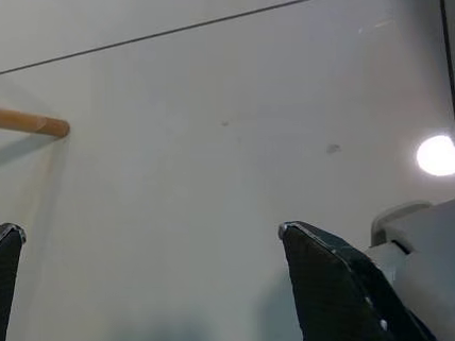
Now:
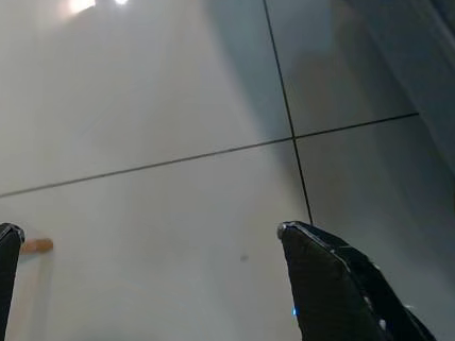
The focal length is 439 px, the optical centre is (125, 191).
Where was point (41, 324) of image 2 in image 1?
[45, 231]
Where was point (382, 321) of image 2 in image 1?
on the gripper
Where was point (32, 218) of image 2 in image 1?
[46, 96]
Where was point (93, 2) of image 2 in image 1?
out of view
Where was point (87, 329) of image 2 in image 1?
[99, 242]
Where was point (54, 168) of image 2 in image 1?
[79, 32]
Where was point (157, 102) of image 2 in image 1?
out of view
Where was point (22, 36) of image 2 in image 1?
out of view
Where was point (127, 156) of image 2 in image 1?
[174, 12]
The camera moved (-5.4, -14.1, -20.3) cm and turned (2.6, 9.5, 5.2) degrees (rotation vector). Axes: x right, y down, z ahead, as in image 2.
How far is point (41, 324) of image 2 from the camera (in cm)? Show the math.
Same point in image 1: (45, 231)
Lens distortion: small
With the camera's turn undone = (45, 231) rotated by (-2.6, -9.5, -5.2) degrees = (-29, 264)
Shift in x = -29 - 41 = -70 px
Pixels from centre = -29 - 125 = -154 px
Depth = (focal length × move right - pixels from centre × move ahead) / shift = (439 × (-5.4) - (-154) × (-20.3)) / (-70) = (-2370.6 - 3126.2) / (-70) = -5496.8 / (-70) = 78.5 cm
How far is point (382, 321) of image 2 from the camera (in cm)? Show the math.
Same point in image 1: it moves with the camera, so can't triangulate
Estimated depth ≈ 7.2 cm
